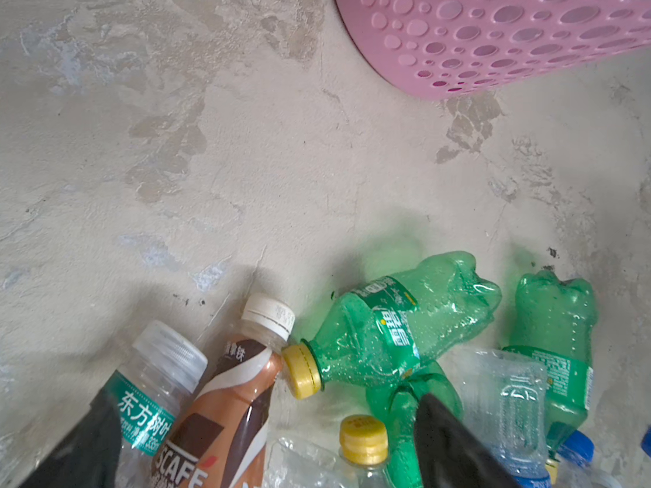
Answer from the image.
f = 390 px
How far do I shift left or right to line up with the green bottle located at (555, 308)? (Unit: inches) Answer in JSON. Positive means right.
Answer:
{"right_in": 10.1}
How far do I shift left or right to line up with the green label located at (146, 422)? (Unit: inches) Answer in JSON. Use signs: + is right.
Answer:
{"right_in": -2.2}
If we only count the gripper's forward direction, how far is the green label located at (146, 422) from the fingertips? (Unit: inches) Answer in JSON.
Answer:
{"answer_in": 2.4}
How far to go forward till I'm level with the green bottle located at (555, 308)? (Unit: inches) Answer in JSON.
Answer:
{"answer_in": 7.8}
